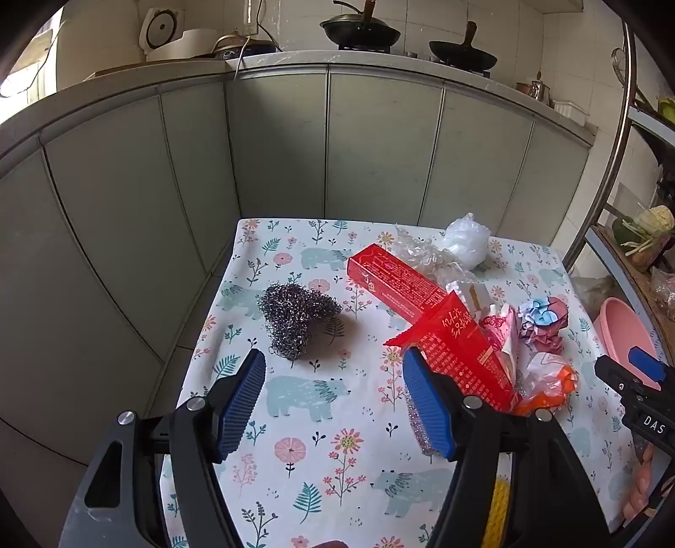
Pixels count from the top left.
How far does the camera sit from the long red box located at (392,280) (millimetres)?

251 mm

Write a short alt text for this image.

A gripper with blue pads reaches over a kitchen table scattered with packaging and a metal scourer.

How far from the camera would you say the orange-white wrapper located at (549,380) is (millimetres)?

150 mm

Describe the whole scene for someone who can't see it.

A wide-angle view looks across a table in a kitchen, with a row of plain cabinets and a counter holding pans behind it. The table has a white cloth printed with animals and flowers, with crumpled packaging gathered on the right and a dark tangle of metal scouring material on the left. Black gripper parts with blue pads come in from the bottom and right edges.

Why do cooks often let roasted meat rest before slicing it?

Resting helps the meat hold on to its juices, so less runs out when it is cut.

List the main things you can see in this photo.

A patterned tablecloth, a tangled metal scourer, a red box, assorted wrappers and plastic bags, pans on a counter, a pink plastic container, a shelf rack and black grippers with blue pads.

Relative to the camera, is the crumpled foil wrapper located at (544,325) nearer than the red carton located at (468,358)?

no

